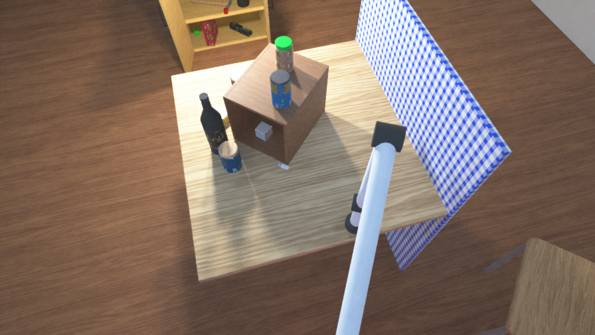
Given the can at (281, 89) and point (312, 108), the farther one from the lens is point (312, 108).
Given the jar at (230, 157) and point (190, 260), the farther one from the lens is point (190, 260).
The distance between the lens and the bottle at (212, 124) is 1.28 m.
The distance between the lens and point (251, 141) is 1.46 m.
